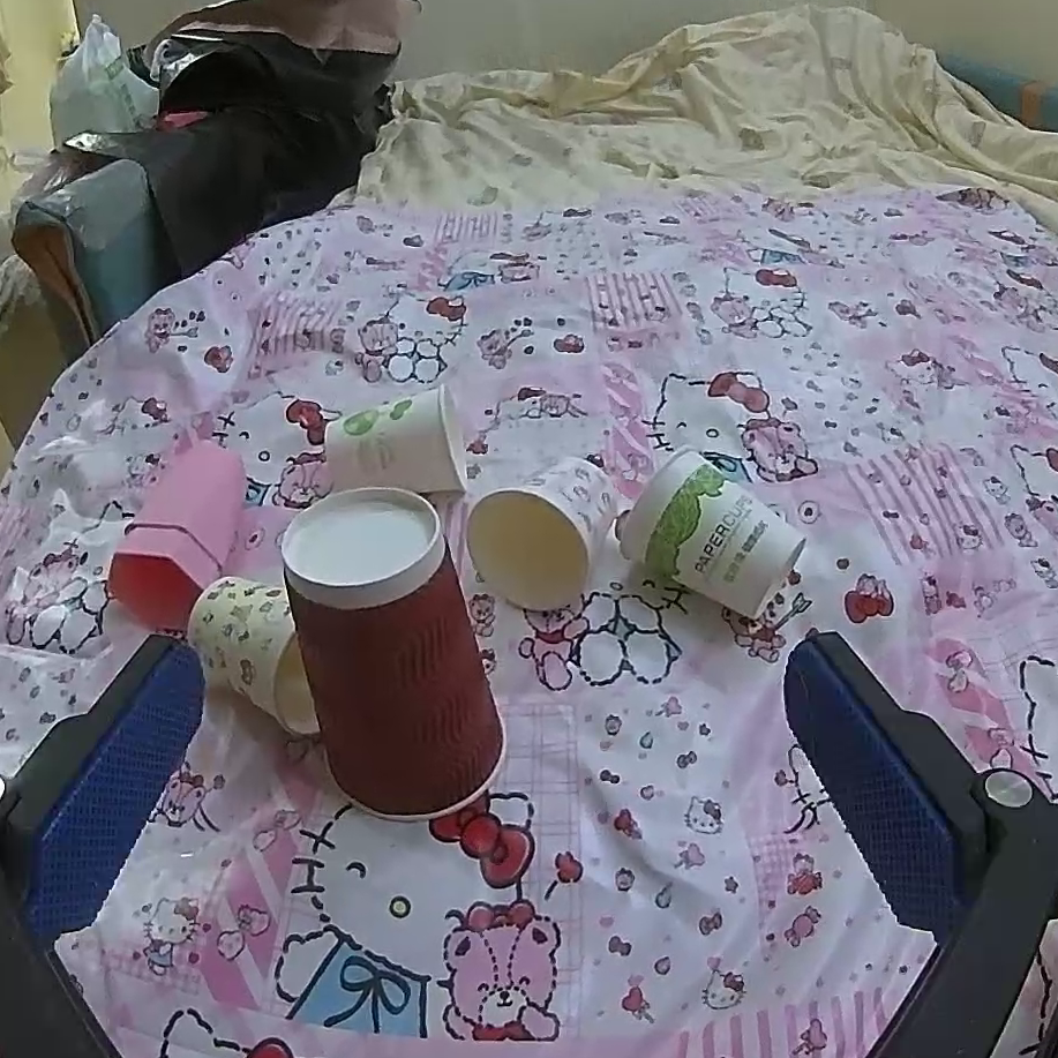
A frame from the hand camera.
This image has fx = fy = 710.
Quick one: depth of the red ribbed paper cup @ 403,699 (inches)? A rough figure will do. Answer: 10 inches
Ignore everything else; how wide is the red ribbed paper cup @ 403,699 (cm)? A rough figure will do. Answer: 7 centimetres
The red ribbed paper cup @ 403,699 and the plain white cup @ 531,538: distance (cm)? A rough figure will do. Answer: 13 centimetres
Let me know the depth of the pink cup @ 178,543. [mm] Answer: 364 millimetres
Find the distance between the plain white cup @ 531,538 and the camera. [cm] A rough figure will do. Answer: 36 centimetres
